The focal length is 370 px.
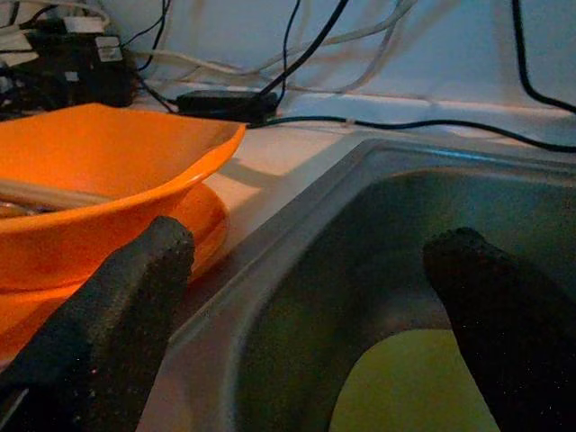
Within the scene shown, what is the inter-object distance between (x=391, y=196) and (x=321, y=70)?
216 mm

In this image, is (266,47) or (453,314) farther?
(266,47)

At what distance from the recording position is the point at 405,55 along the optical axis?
1.327 feet

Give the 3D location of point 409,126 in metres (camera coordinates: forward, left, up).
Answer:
(0.424, -0.143, 0.098)

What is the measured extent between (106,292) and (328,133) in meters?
0.387

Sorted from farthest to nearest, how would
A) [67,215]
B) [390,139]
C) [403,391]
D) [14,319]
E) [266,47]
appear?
[266,47] > [390,139] > [403,391] > [14,319] > [67,215]

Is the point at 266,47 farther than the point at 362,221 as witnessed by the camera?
Yes

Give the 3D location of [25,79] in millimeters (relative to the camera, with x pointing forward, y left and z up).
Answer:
(506, 369, 183)

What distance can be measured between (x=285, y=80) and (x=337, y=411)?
38.7 centimetres

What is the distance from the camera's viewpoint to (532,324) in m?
0.065

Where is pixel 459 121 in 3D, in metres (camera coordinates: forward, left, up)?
(0.399, -0.191, 0.099)

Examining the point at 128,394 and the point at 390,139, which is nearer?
the point at 128,394

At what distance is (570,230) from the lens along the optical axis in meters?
0.315

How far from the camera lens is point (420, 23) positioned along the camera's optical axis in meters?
0.381

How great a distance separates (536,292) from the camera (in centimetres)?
6.7

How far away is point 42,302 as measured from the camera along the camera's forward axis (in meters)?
0.155

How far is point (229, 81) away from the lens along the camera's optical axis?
0.517 m

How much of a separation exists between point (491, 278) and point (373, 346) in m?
0.289

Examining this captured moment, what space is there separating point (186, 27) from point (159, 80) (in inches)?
3.90

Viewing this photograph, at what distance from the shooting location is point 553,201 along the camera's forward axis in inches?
12.31

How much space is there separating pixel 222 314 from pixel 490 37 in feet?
1.235

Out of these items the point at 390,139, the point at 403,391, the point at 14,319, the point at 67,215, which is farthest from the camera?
the point at 390,139

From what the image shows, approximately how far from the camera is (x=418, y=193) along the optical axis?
335 millimetres
